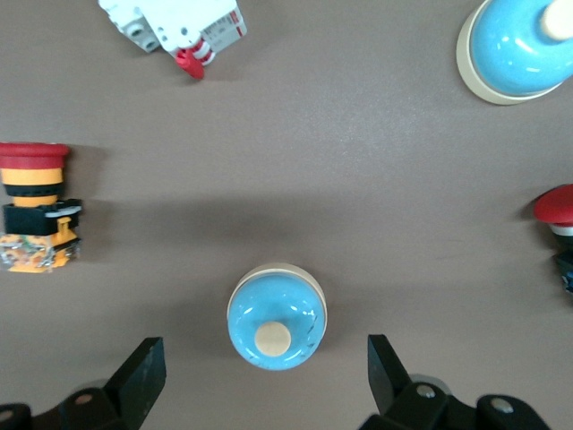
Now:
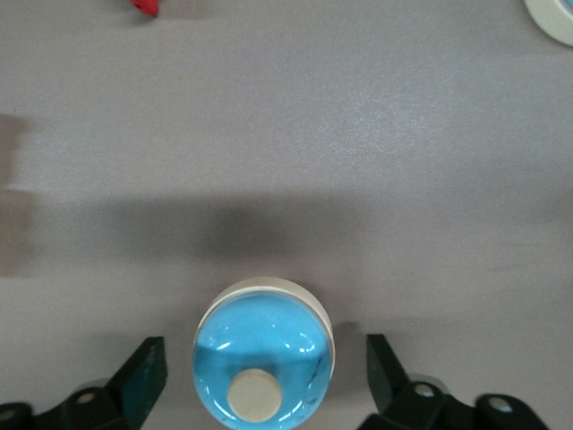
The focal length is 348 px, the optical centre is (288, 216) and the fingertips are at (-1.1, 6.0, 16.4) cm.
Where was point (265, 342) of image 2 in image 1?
[279, 305]
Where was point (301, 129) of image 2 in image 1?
[303, 158]
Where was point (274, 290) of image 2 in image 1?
[285, 271]
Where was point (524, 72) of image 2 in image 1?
[460, 119]
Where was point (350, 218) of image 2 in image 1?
[338, 220]
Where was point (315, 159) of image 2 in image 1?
[314, 180]
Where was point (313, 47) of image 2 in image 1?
[313, 100]
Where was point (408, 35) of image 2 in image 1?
[379, 92]
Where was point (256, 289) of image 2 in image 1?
[272, 271]
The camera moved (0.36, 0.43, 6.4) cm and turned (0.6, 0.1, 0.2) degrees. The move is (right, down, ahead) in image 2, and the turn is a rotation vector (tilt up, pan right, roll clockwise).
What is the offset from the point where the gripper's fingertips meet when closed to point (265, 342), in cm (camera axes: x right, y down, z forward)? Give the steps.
Match in image 1: (279, 305)
Lens distortion: small
Corrected for the turn = (279, 305) rotated by (-0.6, -0.1, -0.2) degrees = (279, 309)
Parallax in y = 309 - 342 = -33 px
Pixels from centre = 309 - 216 = 93 px
Depth = (focal length * move down - pixels from centre * move ahead) / parallax = (348 * 0.43 - 93 * 6.4) / (-33) = (149.64 - 595.2) / (-33) = -445.56 / (-33) = 13.5 cm
Right of the camera = (x - centre x) * depth / focal length = (265 - 288) * 13.5 / 348 = -0.9 cm
Down from the camera = (y - centre y) * depth / focal length = (342 - 216) * 13.5 / 348 = 4.9 cm
Offset = (right, down, depth) - fingertips = (-0.9, 4.9, 13.5) - (-1.1, 6.0, 16.4) = (0.2, -1.1, -2.9) cm
Would closing now pinch that exact spot? maybe
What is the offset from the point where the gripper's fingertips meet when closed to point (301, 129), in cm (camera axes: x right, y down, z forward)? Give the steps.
Match in image 1: (303, 158)
Lens distortion: small
Corrected for the turn = (303, 158) rotated by (-0.6, -0.1, -0.2) degrees = (302, 162)
Parallax in y = 162 - 129 = 33 px
Pixels from centre = 162 - 216 = -54 px
Depth = (focal length * move down - pixels from centre * move ahead) / parallax = (348 * 0.43 - (-54) * 6.4) / 33 = (149.64 - (-345.6)) / 33 = 495.24 / 33 = 15.0 cm
Right of the camera = (x - centre x) * depth / focal length = (301 - 288) * 15.0 / 348 = 0.6 cm
Down from the camera = (y - centre y) * depth / focal length = (129 - 216) * 15.0 / 348 = -3.8 cm
Offset = (right, down, depth) - fingertips = (0.6, -3.8, 15.0) - (-1.1, 6.0, 16.4) = (1.7, -9.8, -1.4) cm
Would closing now pinch that exact spot? no
